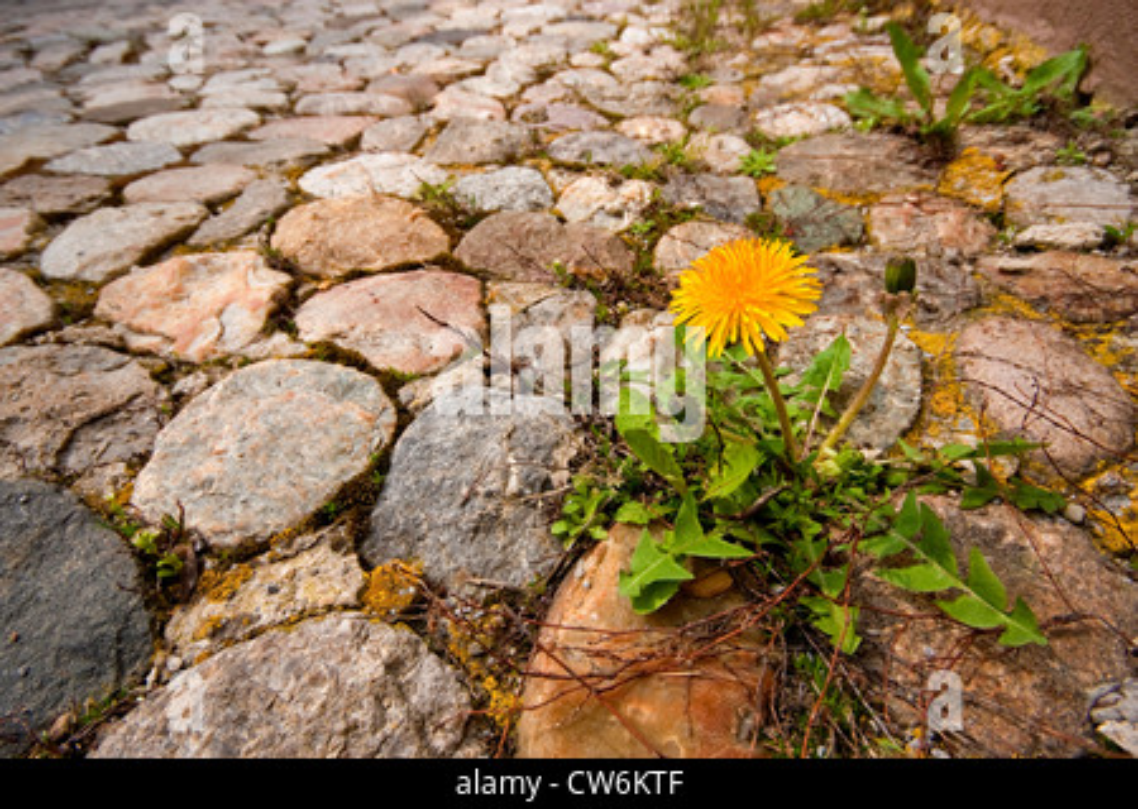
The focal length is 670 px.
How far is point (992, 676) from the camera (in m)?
0.185
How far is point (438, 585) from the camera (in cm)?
21.9
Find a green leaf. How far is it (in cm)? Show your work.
Pixel: (947, 577)
Edge pixels: (893, 527), (1045, 643)
Size in the image = sqrt((1045 - 893)^2 + (643 - 527)^2) = 191 px
Physical size ≈ 5.5 cm
Distance from the camera = focal length * physical size / size in the image = 670 * 5.5 / 191 = 19.3 cm
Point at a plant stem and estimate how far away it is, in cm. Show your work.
Pixel: (866, 388)
Edge pixels: (820, 456), (899, 317)
Size in the image = sqrt((899 - 820)^2 + (456 - 317)^2) = 160 px
Physical size ≈ 5.2 cm
Distance from the camera = focal length * physical size / size in the image = 670 * 5.2 / 160 = 21.8 cm
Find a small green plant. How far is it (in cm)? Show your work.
Pixel: (797, 489)
Edge pixels: (615, 448), (1055, 509)
Size in the image = sqrt((1055 - 615)^2 + (509 - 448)^2) = 444 px
Physical size ≈ 14.8 cm
Distance from the camera = focal length * physical size / size in the image = 670 * 14.8 / 444 = 22.3 cm
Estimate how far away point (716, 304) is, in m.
0.208
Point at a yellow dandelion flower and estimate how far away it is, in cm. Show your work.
Pixel: (747, 294)
Edge pixels: (671, 309), (818, 281)
Size in the image = sqrt((818 - 671)^2 + (309 - 281)^2) = 150 px
Physical size ≈ 4.6 cm
Distance from the camera = focal length * physical size / size in the image = 670 * 4.6 / 150 = 20.5 cm
